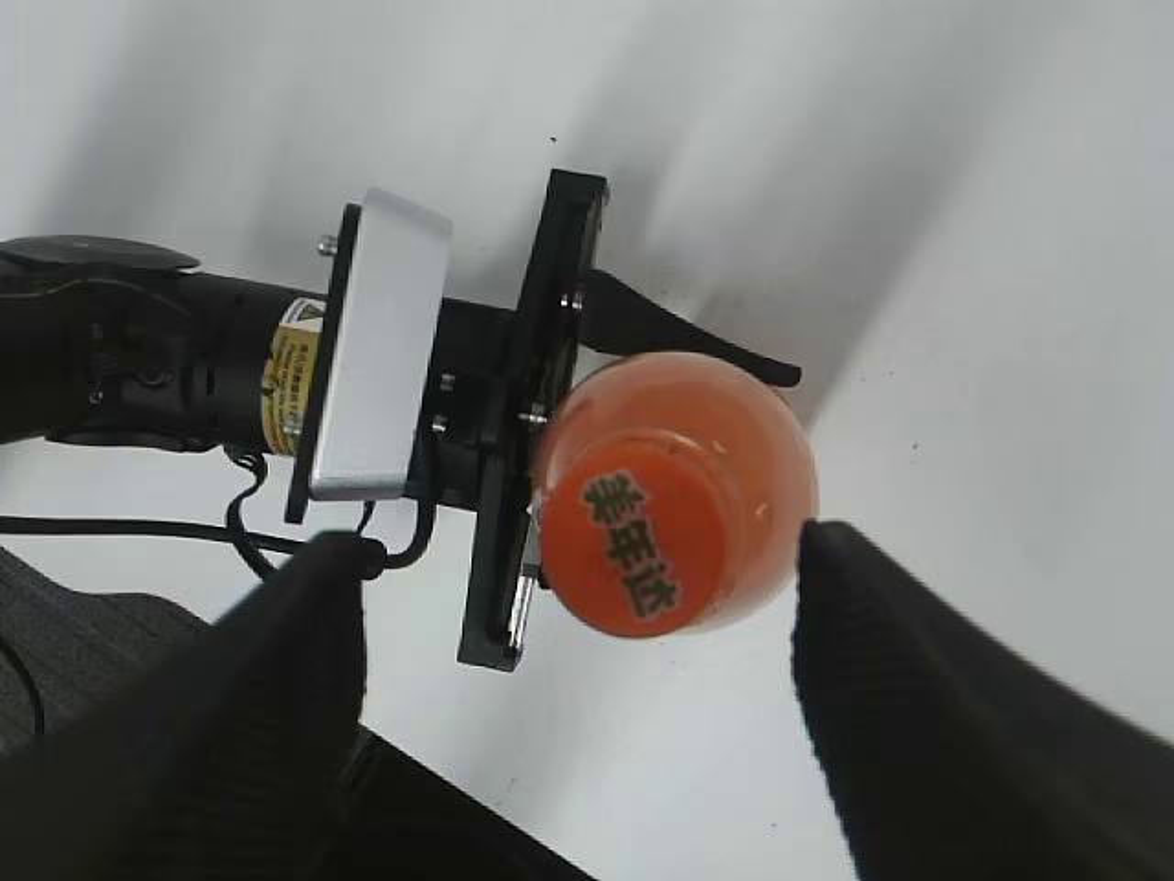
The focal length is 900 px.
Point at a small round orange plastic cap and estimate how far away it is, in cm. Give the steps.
Position in the image: (633, 524)
Opposite edges: (635, 441), (635, 635)
Apparent span = 635 − 441 = 194 px
Real span ≈ 2.8 cm
Distance = focal length × real span / apparent span = 900 × 2.8 / 194 = 13.0 cm
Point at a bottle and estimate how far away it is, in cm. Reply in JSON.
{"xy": [674, 478], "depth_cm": 13.0}
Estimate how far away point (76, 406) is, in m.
0.28
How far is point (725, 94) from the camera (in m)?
0.35
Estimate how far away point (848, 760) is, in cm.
10.2
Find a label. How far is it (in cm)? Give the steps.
Position in the image: (287, 375)
Opposite edges: (273, 453), (302, 297)
Apparent span = √((302 − 273)² + (453 − 297)²) = 159 px
Real span ≈ 5.0 cm
Distance = focal length × real span / apparent span = 900 × 5.0 / 159 = 28.3 cm
